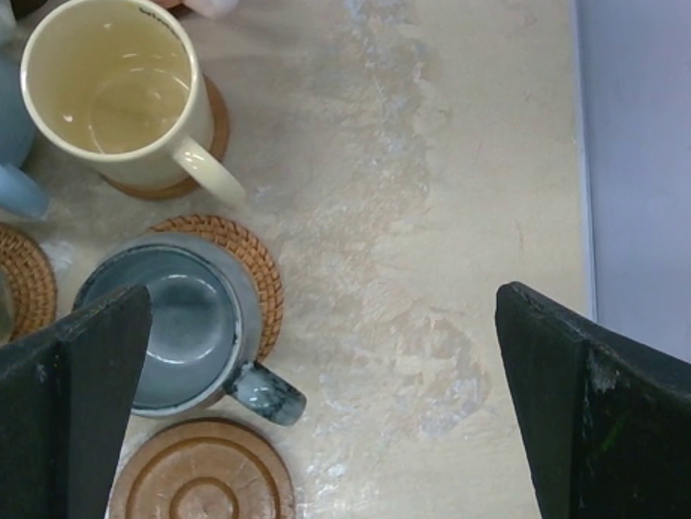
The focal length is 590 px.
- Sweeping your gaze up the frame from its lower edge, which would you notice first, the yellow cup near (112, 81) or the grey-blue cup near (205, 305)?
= the grey-blue cup
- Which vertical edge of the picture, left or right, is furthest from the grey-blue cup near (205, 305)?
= right
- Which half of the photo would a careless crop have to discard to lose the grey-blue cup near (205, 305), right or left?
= left
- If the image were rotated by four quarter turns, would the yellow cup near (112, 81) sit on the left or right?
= left
